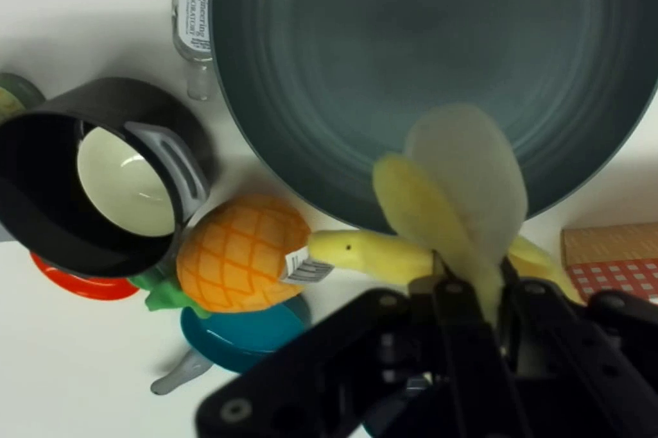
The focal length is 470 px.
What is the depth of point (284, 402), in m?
0.087
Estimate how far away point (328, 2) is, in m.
0.281
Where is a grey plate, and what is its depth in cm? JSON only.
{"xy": [346, 52], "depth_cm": 29.8}
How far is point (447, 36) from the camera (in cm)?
29.0
